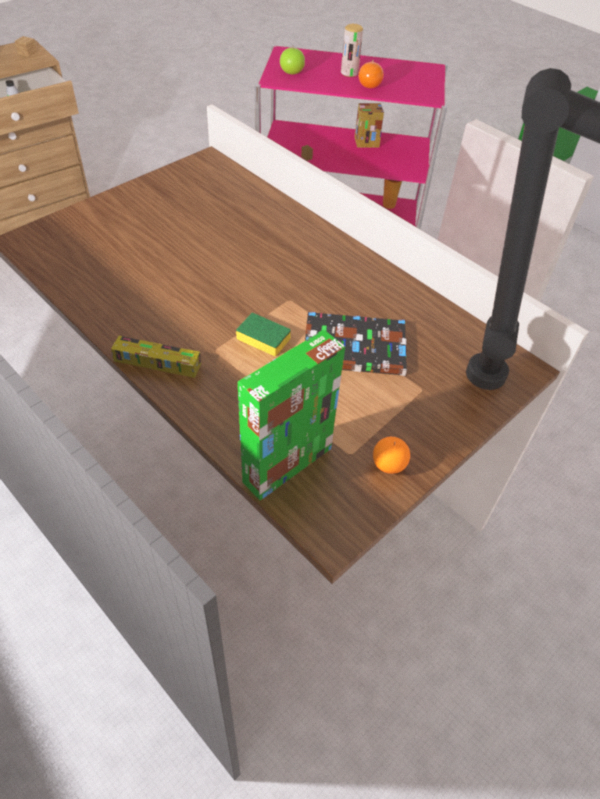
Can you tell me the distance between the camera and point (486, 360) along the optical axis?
1.457 meters

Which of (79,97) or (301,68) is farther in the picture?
(79,97)

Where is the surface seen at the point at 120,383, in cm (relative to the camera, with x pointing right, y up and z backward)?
(-67.6, 6.0, -247.1)

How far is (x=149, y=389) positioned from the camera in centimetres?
145.4

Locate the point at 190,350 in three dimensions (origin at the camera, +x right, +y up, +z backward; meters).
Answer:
(-0.248, 0.110, -1.479)

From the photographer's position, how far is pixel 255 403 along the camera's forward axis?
3.487 ft

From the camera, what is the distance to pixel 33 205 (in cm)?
288.3

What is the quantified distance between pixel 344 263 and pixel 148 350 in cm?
60.2

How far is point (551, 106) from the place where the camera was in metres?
1.014

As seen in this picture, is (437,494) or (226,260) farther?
(437,494)

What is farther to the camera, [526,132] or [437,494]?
[437,494]

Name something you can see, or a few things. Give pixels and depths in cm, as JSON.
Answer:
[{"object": "box", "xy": [289, 412], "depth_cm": 114.3}]

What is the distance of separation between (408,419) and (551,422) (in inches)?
48.41

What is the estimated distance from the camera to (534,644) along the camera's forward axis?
1909mm

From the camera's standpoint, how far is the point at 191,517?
2123mm

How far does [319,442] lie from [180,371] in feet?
1.242

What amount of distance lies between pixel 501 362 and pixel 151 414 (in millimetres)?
1363

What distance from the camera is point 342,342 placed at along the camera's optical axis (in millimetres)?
1544
